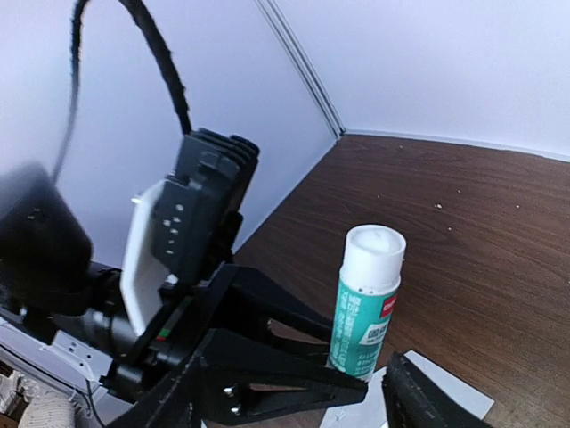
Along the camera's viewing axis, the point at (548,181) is 15 in out.
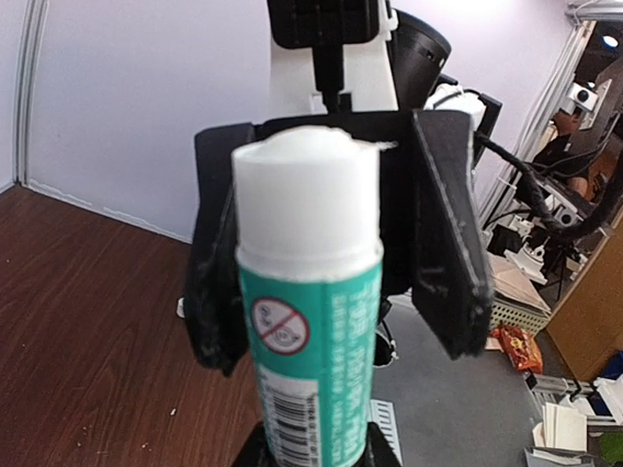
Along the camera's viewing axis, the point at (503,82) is 24 in out.
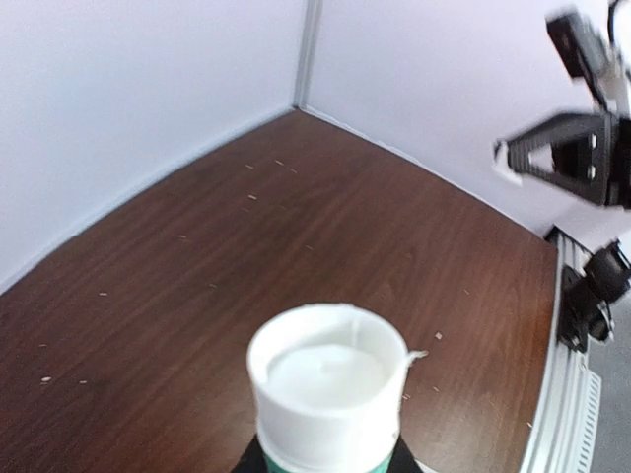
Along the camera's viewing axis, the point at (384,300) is 17 in out.
